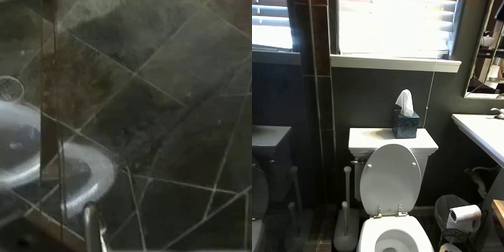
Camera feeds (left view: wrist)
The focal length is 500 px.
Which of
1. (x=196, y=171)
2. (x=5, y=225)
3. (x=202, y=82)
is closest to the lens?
(x=5, y=225)

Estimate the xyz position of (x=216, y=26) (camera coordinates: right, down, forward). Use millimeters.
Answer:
(270, -306, 1596)

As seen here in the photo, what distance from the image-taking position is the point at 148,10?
1.54m

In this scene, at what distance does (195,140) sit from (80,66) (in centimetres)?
42.6

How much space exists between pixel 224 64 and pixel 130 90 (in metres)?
0.31

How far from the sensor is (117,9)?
1.52m

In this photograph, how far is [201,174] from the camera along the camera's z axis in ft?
4.95

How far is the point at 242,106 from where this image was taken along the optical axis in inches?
63.13

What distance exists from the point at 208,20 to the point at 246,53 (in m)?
0.18

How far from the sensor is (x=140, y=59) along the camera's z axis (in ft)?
5.37

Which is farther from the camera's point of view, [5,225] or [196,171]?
[196,171]

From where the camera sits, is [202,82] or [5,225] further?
[202,82]

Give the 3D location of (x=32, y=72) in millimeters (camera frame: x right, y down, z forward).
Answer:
(-304, -174, 1612)

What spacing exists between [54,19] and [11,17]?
0.443ft

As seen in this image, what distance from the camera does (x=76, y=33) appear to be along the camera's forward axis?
1.55m

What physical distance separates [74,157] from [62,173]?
7.7cm

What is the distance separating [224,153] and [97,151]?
0.37 metres

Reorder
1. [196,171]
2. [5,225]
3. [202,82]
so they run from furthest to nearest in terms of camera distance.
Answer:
[202,82], [196,171], [5,225]

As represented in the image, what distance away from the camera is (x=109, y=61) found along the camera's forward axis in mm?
1630

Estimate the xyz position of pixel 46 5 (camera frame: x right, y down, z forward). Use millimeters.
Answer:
(-236, -362, 1465)

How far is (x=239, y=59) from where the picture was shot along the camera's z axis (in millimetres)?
1682

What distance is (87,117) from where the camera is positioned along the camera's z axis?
1685 millimetres
